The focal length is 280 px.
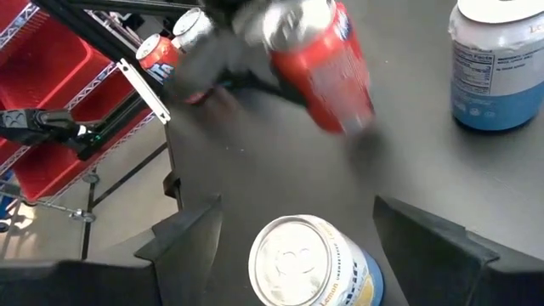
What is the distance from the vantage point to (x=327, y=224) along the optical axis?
17.7 cm

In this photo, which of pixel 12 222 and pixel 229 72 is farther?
pixel 12 222

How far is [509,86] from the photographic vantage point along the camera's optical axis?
0.19m

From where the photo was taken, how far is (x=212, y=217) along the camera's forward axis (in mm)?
92

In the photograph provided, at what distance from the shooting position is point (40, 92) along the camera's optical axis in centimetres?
144.6

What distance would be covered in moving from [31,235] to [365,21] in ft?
10.43

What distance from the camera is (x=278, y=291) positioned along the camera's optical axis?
0.16m

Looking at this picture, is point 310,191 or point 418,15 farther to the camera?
point 418,15

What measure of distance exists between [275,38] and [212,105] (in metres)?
0.34

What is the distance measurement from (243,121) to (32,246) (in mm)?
2866

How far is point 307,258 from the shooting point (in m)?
0.17

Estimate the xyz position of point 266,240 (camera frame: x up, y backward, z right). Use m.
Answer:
(-0.057, -0.181, -0.003)

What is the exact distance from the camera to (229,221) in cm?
35.9

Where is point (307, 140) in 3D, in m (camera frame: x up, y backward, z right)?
(0.018, -0.355, 0.046)

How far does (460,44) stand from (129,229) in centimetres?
195.5

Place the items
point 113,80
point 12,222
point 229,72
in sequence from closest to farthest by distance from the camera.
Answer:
1. point 229,72
2. point 113,80
3. point 12,222

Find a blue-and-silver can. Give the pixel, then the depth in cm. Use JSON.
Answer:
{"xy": [310, 265], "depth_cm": 16.1}

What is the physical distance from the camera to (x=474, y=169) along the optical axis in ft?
0.80
